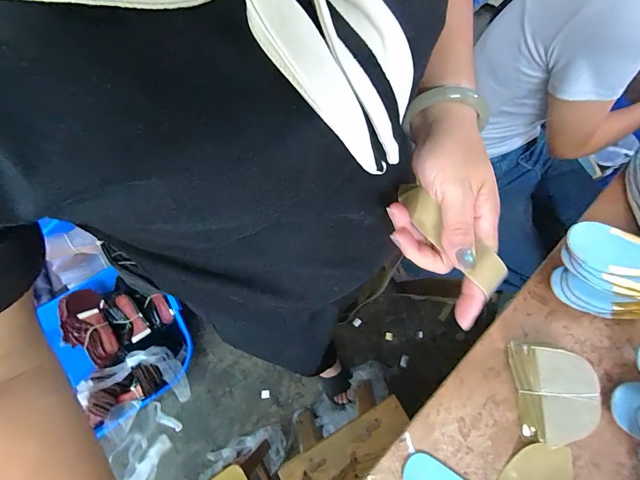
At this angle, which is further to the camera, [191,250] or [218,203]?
[191,250]

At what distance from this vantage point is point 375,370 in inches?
45.63

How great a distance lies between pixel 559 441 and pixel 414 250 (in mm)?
433

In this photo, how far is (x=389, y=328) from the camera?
4.167 ft

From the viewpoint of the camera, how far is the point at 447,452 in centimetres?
51.4

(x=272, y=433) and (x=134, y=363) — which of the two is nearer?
(x=134, y=363)

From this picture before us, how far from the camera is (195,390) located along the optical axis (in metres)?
1.225

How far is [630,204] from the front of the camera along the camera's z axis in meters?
0.612

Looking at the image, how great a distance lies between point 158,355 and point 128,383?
160 mm

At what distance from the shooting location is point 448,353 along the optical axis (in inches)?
46.80

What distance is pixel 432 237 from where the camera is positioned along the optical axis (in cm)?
24.6

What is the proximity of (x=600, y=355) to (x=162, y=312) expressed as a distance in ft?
3.998

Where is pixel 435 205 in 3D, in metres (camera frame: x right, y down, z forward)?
(0.088, -0.026, 0.241)

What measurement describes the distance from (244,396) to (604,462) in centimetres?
106.1

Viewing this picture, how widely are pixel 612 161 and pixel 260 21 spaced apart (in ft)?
5.528

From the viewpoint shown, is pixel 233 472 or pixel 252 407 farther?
pixel 252 407

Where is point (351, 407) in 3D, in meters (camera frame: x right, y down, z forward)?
(0.111, 0.587, 1.117)

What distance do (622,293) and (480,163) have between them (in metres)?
0.516

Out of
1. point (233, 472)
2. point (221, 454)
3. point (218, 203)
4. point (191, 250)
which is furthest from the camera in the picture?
point (221, 454)

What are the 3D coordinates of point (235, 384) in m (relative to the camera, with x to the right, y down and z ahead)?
(-0.325, 0.556, 1.243)

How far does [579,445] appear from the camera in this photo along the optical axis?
1.657 ft

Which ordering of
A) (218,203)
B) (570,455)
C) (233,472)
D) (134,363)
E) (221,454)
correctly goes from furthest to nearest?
(221,454)
(134,363)
(233,472)
(570,455)
(218,203)

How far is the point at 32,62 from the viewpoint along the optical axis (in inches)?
4.37
